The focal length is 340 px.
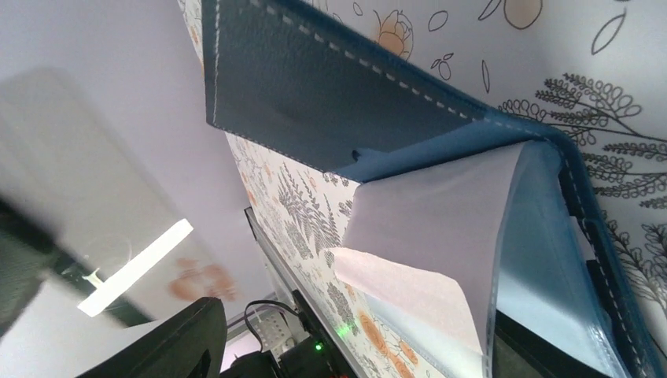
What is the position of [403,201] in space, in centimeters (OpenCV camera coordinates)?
(2.3, 0.3, 11.3)

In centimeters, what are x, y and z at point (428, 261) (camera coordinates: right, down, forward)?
(2.4, 1.8, 8.9)

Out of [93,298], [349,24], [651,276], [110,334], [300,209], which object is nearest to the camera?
[651,276]

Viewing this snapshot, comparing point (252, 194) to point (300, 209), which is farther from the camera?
point (252, 194)

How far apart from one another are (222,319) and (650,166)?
10.8 centimetres

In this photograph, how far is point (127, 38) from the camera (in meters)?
0.43

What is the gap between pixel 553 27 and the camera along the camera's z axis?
0.235 feet

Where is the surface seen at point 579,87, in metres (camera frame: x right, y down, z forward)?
(0.053, -0.022, 0.072)

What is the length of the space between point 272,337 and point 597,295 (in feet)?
2.56

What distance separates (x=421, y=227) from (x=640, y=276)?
0.168 feet

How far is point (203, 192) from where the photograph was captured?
60.2cm

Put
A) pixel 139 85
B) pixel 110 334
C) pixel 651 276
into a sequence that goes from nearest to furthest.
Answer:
pixel 651 276, pixel 139 85, pixel 110 334

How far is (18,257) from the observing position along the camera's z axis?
9.2 cm

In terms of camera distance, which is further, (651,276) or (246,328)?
(246,328)

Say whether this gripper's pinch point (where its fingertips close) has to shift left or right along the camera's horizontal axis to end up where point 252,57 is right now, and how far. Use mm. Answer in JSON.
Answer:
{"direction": "left", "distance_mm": 21}

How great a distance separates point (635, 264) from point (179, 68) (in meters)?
0.53

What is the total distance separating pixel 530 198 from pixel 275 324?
0.79 metres

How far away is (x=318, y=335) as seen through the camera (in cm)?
46.2

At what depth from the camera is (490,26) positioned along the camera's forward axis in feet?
0.27

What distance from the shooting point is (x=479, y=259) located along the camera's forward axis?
0.247ft

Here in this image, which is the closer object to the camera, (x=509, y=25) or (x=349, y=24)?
(x=509, y=25)

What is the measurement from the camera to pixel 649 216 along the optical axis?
0.07m

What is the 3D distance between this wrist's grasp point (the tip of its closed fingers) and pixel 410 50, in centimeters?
8.5

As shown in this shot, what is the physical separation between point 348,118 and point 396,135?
0.047 feet

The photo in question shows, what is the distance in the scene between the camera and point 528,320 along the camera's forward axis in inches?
3.61

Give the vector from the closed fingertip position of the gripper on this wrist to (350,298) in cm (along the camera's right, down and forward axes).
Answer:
(1.2, 5.9, 20.2)

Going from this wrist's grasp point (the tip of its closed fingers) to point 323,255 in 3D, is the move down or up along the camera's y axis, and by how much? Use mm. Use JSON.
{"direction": "down", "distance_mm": 25}
